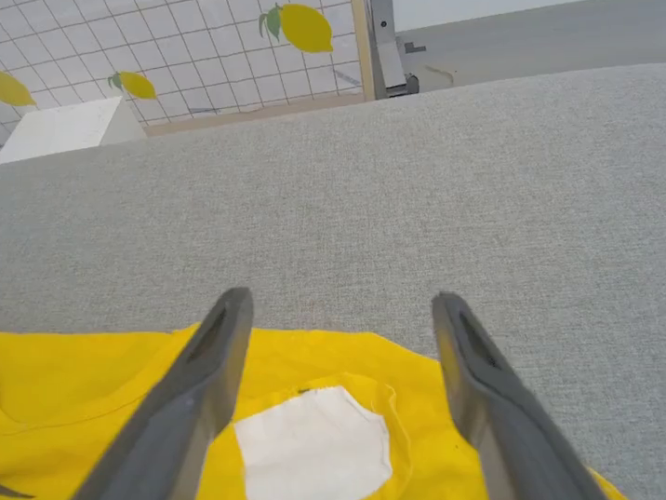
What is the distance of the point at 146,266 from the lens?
0.905 feet

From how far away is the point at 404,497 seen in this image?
17.2 centimetres

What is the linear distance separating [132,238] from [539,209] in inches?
9.77

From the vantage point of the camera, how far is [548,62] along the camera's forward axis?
3.116ft

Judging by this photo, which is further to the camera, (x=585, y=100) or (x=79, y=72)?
(x=79, y=72)

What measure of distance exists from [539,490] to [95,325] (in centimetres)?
24.8

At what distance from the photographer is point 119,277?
0.274 meters

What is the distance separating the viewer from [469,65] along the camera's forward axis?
3.241 feet

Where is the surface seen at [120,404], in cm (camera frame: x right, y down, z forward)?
(-9.6, 7.0, 20.4)

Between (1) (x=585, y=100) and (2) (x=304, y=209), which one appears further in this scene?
(1) (x=585, y=100)

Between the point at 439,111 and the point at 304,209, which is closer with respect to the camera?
the point at 304,209

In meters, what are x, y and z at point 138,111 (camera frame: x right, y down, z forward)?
(-0.384, -0.275, 0.906)

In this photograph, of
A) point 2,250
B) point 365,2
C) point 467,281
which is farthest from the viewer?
point 365,2

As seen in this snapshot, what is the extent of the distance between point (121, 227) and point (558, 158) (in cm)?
28.3

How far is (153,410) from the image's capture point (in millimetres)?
72

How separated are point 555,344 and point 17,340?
272 mm

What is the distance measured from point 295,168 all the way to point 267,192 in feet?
0.094

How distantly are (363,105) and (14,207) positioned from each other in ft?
0.928

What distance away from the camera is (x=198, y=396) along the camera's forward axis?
0.253 feet

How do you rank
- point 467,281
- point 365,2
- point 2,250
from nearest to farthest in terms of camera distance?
1. point 467,281
2. point 2,250
3. point 365,2

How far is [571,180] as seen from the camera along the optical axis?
270 millimetres

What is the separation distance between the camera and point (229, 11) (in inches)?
29.95

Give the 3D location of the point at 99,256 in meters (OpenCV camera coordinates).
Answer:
(-0.148, 0.004, 0.288)
